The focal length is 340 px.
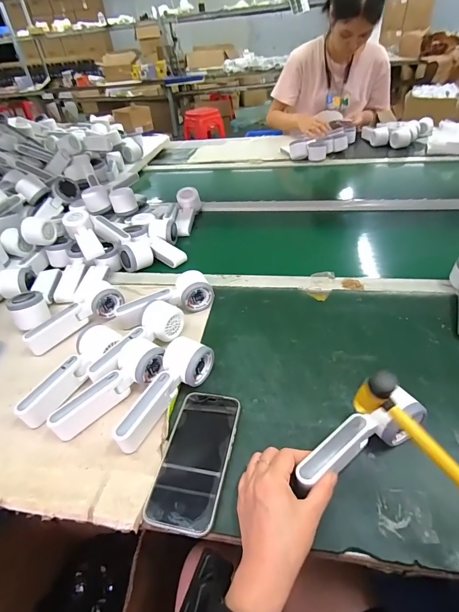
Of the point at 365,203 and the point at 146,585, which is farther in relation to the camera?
the point at 365,203

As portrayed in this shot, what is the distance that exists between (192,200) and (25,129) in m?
0.70

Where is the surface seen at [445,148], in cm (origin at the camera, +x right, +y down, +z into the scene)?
(69.6, -50.7, 109.5)

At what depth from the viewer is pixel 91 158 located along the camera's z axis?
1076 mm

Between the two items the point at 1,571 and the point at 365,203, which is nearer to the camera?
the point at 1,571

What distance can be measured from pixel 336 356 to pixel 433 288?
0.786ft

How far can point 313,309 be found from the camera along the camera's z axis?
23.20 inches

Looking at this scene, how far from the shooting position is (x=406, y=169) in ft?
4.00

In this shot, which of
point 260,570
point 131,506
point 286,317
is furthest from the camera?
point 286,317

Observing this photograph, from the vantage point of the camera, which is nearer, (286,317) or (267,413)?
(267,413)

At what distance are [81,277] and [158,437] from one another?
408 mm

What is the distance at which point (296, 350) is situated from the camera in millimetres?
523

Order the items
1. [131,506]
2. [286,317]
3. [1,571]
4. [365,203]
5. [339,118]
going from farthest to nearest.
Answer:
[339,118] > [365,203] > [1,571] > [286,317] > [131,506]

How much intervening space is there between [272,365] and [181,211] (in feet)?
1.76

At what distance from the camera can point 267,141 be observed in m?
1.57

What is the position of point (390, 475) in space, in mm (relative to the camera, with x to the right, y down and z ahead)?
(177, 186, 374)

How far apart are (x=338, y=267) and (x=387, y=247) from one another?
0.930 ft

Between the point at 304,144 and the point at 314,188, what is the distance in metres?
0.54

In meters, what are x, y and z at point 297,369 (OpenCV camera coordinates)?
(0.099, 0.092, 0.493)

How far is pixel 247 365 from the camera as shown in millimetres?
506

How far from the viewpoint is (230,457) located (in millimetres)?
402

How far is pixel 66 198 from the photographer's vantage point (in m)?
0.86

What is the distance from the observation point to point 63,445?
43.7 centimetres
